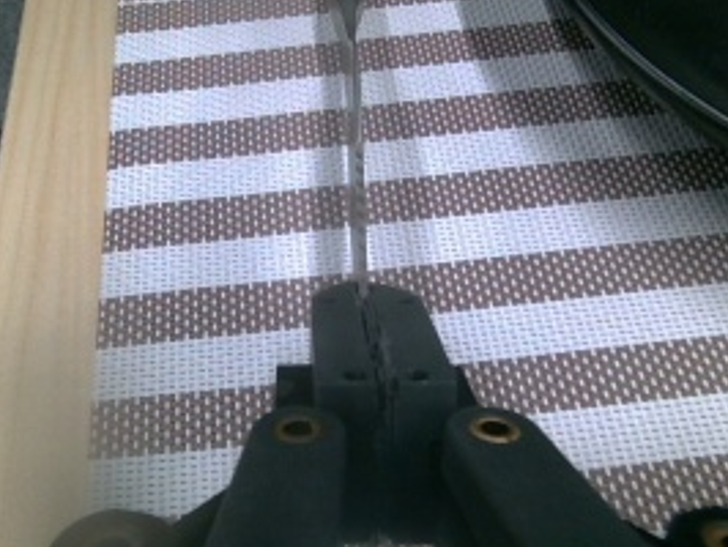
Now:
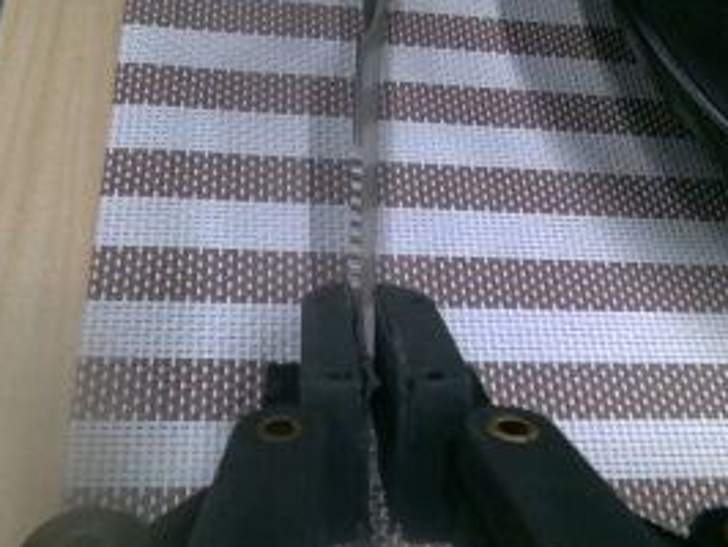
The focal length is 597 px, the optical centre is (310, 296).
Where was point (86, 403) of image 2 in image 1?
[101, 443]
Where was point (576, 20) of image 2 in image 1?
[542, 16]
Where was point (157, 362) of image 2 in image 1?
[162, 399]
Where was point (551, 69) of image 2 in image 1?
[521, 68]
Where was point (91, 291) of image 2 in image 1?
[99, 340]
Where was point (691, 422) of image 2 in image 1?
[705, 398]
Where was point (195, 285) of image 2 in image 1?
[193, 324]
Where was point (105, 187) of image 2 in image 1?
[106, 245]
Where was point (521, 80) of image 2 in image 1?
[491, 83]
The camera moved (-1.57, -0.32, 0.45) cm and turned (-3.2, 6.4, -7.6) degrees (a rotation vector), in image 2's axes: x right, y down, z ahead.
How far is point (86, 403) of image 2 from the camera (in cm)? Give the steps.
In image 1: (101, 443)
Lens distortion: small
Without the rotation = (101, 443) rotated by (3.2, -6.4, 7.6) degrees = (9, 380)
Shift in x = 9 − 86 = -77 px
Pixels from centre = 9 − 310 = -301 px
Depth = (focal length × move right − pixels from centre × move ahead) / shift = (597 × (-1.57) − (-301) × 0.45) / (-77) = (-937.29 − (-135.45)) / (-77) = -801.84 / (-77) = 10.4 cm
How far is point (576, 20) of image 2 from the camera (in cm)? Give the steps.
In image 1: (542, 16)
Lens distortion: small
Without the rotation = (542, 16) rotated by (3.2, -6.4, 7.6) degrees = (509, 15)
Shift in x = 509 − 576 = -67 px
Pixels from centre = 509 − 310 = 199 px
Depth = (focal length × move right − pixels from centre × move ahead) / shift = (597 × (-1.57) − 199 × 0.45) / (-67) = (-937.29 − 89.55) / (-67) = -1026.84 / (-67) = 15.3 cm
